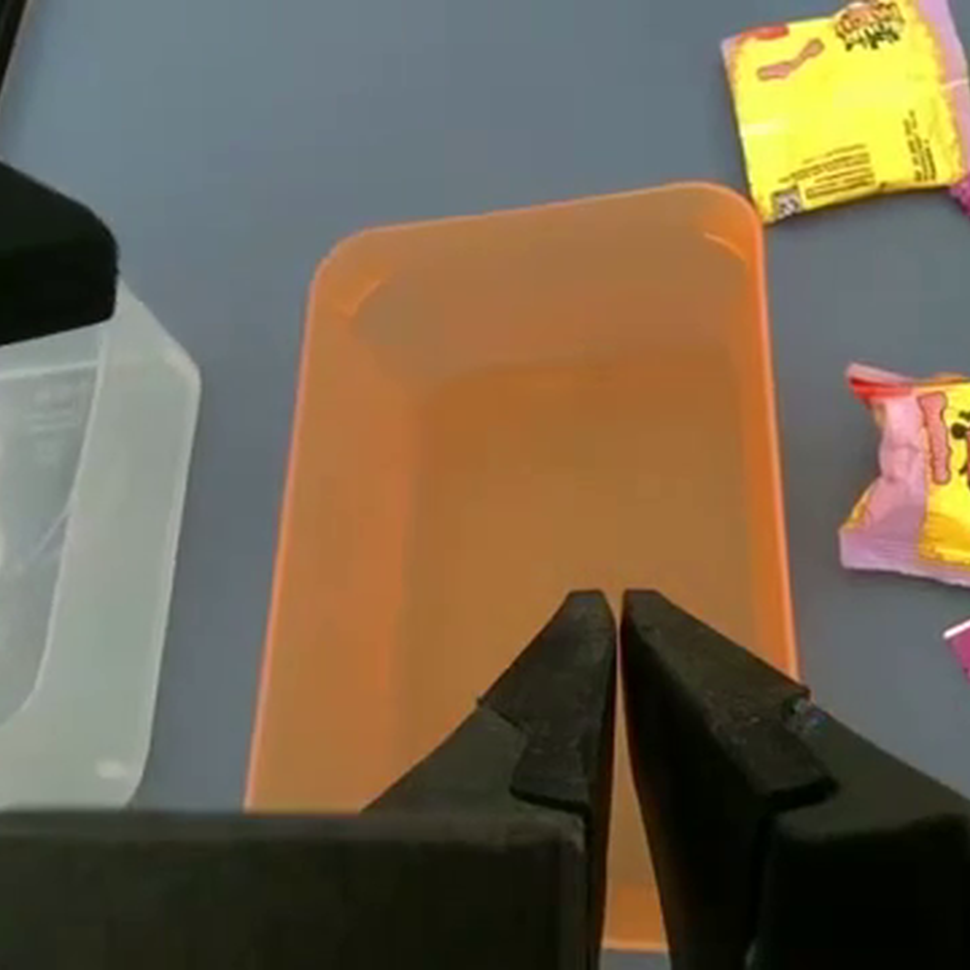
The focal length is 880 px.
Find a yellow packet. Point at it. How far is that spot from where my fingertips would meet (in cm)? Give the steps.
Where the fingertips would meet: pixel (617, 646), depth ≈ 11.0 cm
Yellow packet: pixel (858, 117), depth ≈ 29.2 cm
Ahead = object depth - fingertip depth = 29.2 - 11.0 = 18.2 cm
Right of the fingertips ≈ 9.8 cm
Down from the fingertips ≈ -14.6 cm
Total distance = √(ahead² + right² + down²) = √(18.2² + 9.8² + (-14.6)²) = 25.3 cm
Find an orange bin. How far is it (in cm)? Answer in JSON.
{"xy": [534, 435], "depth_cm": 29.2}
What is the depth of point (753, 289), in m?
0.223
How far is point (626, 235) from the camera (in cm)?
24.5
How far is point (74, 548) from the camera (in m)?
0.254
